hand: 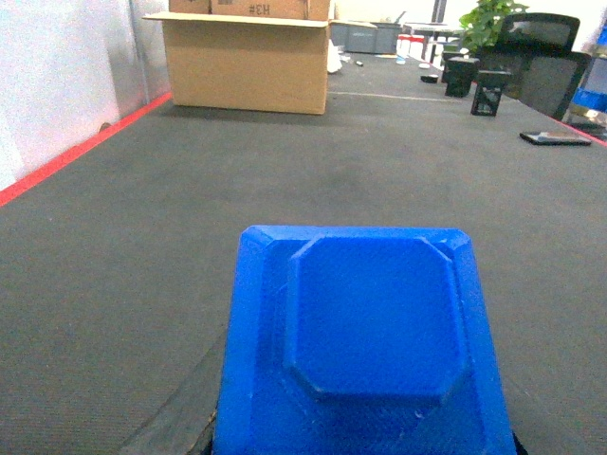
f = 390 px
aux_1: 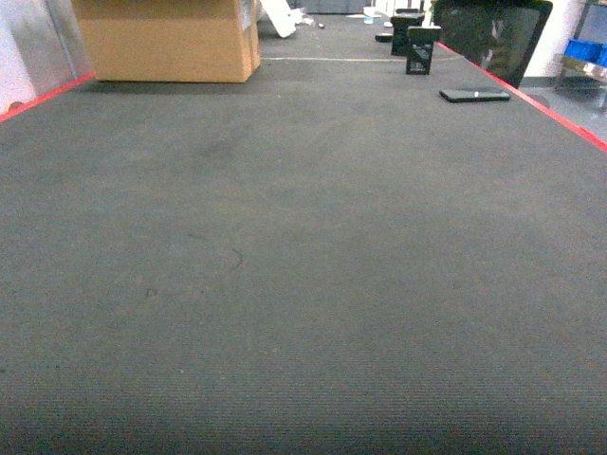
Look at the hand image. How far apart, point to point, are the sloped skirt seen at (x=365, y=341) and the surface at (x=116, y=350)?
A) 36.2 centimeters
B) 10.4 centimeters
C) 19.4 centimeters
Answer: A
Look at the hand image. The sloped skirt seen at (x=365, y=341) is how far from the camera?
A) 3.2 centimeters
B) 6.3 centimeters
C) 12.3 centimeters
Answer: B
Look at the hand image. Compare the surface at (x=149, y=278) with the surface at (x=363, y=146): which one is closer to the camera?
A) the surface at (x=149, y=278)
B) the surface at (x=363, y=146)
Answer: A
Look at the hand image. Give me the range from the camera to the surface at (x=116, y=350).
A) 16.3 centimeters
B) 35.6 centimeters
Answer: B
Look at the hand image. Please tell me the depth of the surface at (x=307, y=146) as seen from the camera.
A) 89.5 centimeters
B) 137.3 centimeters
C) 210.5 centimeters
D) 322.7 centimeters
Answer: A
